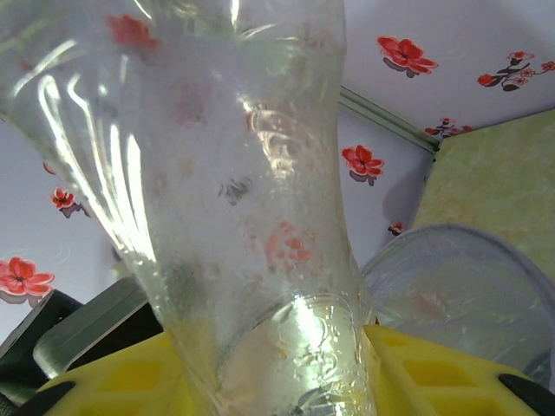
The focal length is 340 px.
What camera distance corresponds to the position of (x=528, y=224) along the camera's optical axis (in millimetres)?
517

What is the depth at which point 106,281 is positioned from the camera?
2.227ft

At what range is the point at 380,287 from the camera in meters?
0.362

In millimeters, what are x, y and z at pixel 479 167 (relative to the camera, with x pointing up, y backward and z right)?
(81, -659, 392)

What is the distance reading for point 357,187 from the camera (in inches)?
32.45

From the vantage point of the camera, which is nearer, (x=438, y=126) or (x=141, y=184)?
(x=141, y=184)

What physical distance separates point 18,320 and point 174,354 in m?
0.756

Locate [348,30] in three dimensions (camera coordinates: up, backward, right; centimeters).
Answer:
(32.0, -60.2, 12.3)

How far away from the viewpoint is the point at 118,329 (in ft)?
0.383

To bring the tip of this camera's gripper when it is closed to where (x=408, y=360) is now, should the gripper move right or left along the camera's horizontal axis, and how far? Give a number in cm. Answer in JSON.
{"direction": "right", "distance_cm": 2.5}

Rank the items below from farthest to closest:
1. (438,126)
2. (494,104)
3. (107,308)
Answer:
(438,126) → (494,104) → (107,308)

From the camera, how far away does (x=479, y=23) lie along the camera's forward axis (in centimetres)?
48.0

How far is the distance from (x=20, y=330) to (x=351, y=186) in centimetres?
72.4

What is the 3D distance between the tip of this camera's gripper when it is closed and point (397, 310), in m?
0.311

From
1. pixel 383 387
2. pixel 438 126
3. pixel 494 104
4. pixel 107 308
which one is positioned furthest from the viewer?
pixel 438 126

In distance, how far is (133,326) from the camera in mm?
120

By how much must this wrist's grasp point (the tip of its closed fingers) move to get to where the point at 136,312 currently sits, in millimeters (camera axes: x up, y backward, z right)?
(-1, -27, -53)

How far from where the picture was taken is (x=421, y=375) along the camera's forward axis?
0.069m

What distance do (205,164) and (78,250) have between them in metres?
0.713

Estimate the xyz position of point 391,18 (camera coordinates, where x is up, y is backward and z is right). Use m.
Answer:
(0.304, -0.536, 0.179)

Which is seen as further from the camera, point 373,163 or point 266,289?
point 373,163

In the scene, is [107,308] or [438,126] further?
[438,126]

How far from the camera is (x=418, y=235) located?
31.8cm

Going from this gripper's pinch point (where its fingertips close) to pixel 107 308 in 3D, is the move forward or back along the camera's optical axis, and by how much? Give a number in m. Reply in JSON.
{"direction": "forward", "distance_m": 0.031}

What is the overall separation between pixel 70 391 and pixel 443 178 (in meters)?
0.801

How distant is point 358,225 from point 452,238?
537 millimetres
